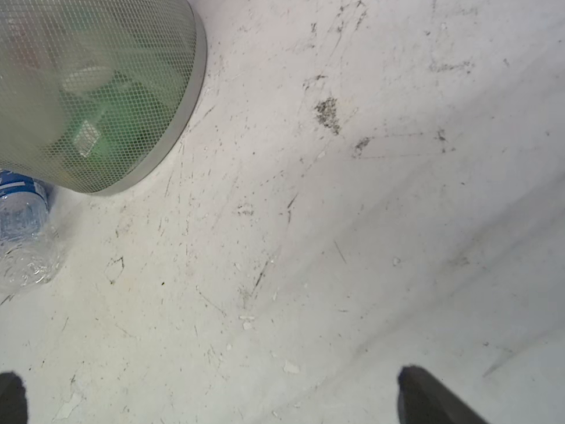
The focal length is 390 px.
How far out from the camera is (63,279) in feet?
1.172

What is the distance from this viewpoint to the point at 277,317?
253 mm

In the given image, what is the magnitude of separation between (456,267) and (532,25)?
0.127 meters

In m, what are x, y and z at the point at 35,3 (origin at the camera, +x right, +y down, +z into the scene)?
(-0.145, -0.114, 0.196)

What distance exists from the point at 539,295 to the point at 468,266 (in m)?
0.027

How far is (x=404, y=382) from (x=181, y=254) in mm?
222

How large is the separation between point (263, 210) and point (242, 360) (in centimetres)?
9.0

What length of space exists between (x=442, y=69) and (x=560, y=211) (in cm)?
9.1

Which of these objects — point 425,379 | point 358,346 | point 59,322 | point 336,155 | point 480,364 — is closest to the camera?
point 425,379

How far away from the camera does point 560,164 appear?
0.689 feet

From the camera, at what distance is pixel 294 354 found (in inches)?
9.58

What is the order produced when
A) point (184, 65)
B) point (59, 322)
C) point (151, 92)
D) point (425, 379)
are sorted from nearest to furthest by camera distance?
point (425, 379) < point (151, 92) < point (184, 65) < point (59, 322)

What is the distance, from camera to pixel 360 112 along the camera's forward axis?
0.853ft

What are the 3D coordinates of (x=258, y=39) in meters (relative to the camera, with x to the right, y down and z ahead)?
(-0.022, -0.135, 0.316)

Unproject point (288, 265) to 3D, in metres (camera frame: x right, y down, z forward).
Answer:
(0.001, 0.030, 0.257)

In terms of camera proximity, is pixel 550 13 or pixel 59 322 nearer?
pixel 550 13

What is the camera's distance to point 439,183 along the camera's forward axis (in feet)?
0.757

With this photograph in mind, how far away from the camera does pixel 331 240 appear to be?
0.249 meters

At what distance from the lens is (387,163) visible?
0.245 metres

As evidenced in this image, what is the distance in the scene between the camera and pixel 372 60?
0.869 feet

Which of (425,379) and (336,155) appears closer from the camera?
(425,379)

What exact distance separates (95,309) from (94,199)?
10.2cm

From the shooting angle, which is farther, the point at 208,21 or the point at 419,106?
the point at 208,21
